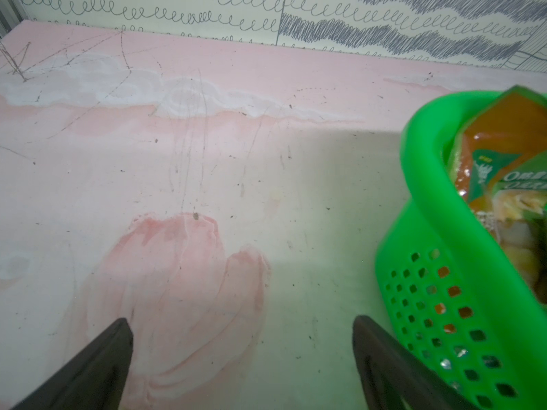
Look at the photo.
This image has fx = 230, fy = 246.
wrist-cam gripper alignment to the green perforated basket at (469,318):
right by 0.089 meters; up by 0.009 meters
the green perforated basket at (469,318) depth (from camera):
0.090 meters
